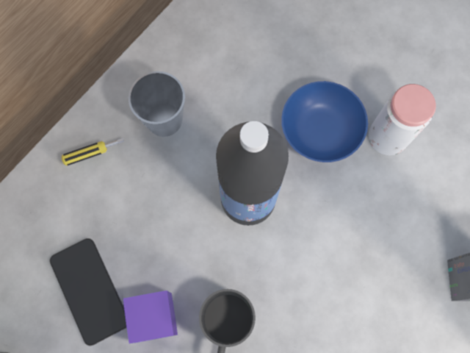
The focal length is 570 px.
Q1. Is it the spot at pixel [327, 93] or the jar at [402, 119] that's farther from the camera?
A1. The spot at pixel [327, 93]

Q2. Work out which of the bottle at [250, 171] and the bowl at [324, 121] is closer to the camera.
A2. The bottle

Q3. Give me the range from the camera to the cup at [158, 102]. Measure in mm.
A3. 943mm

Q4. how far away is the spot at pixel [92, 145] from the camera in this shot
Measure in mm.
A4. 915mm

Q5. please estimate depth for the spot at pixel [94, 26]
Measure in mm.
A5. 1012mm

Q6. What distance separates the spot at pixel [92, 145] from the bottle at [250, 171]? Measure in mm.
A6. 364mm

